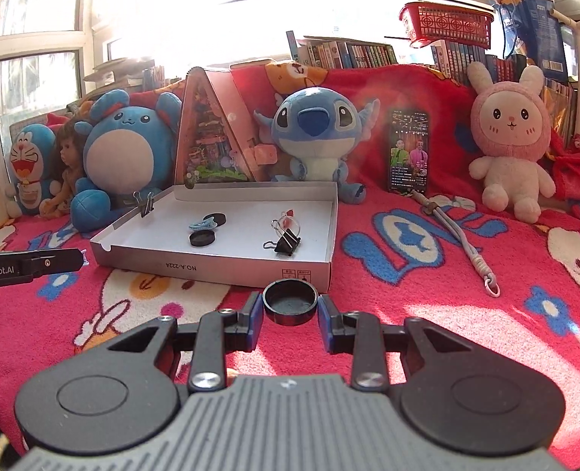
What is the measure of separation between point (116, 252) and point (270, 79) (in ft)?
1.352

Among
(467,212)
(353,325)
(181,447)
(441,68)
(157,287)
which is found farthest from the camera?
(441,68)

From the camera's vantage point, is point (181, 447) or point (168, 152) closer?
point (181, 447)

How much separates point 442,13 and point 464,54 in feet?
0.328

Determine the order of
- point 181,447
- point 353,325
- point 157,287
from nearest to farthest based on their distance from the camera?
point 181,447
point 353,325
point 157,287

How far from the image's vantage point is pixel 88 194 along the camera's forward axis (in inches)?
15.15

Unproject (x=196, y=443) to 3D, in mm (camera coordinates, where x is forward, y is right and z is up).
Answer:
(37, -16, -36)

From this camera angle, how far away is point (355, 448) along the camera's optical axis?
0.121ft

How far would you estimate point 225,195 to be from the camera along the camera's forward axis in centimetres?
46.8

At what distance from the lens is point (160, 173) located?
47.5 centimetres

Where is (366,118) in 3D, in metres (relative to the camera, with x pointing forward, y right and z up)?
(0.440, 0.132, 0.199)

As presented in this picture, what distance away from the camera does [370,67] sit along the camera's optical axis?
49.5 centimetres

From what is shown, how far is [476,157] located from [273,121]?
0.388m

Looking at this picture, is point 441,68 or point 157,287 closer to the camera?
point 157,287

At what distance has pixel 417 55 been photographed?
0.461m

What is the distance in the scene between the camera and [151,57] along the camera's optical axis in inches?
20.87

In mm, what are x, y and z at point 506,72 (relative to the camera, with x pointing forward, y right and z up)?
(388, 462, 345)

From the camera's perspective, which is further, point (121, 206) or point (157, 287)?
point (121, 206)

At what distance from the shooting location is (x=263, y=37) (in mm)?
611

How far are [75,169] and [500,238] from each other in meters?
0.791

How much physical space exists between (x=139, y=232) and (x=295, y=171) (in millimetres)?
262

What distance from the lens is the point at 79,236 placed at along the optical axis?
1.246 feet

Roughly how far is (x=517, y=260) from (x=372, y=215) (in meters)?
0.216
